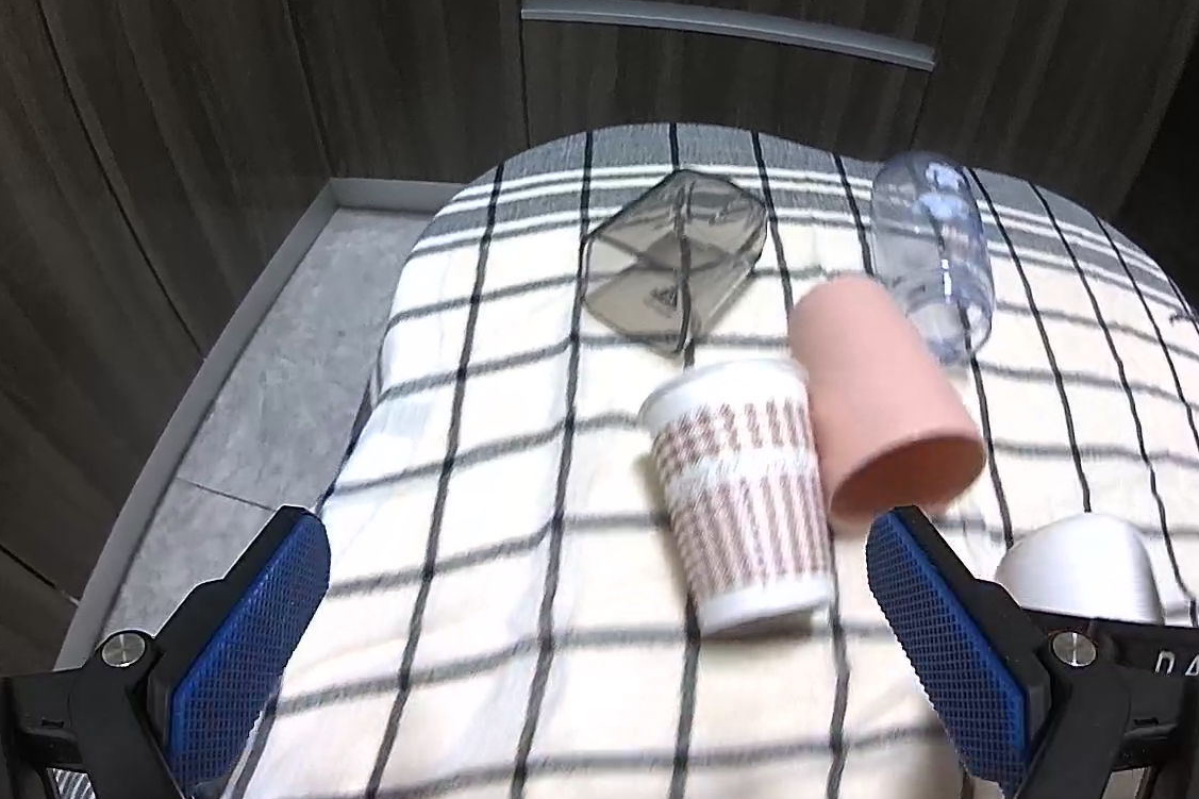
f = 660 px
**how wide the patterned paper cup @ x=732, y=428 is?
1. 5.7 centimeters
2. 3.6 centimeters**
1

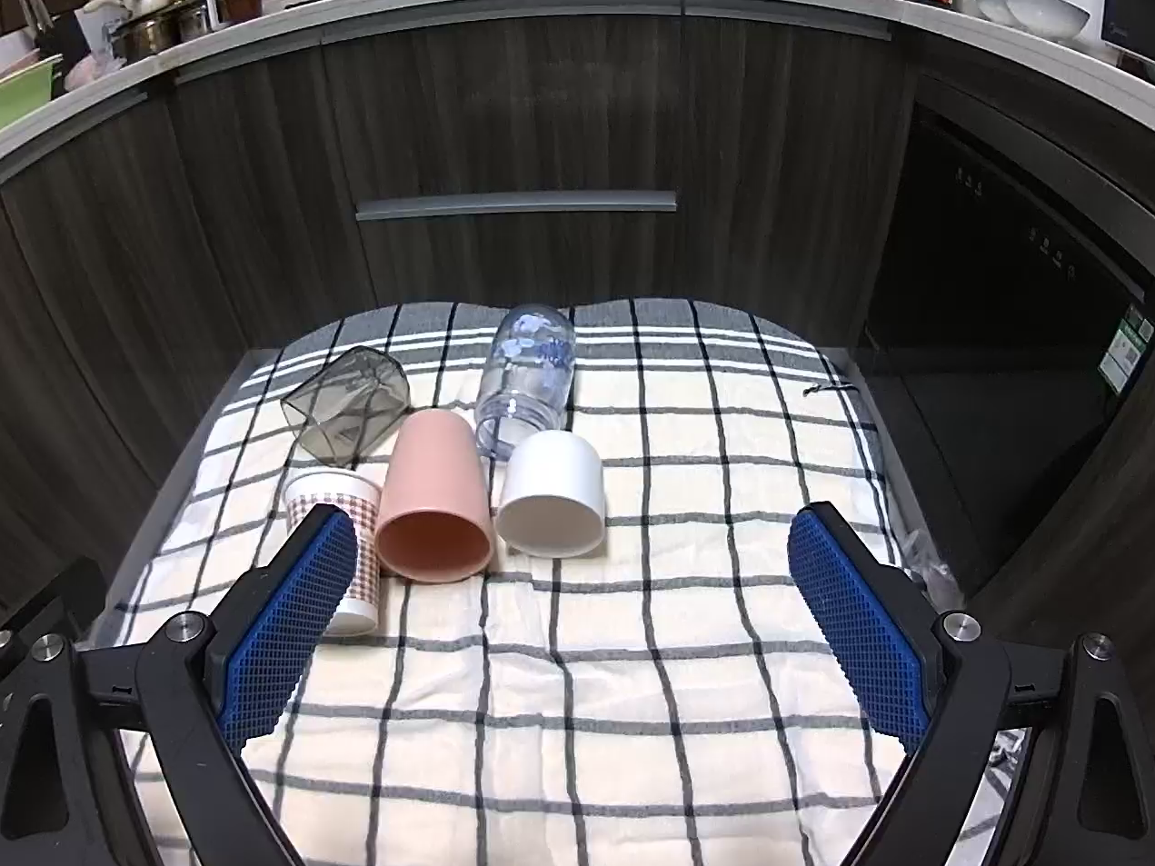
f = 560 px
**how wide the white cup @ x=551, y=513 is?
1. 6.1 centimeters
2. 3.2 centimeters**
1

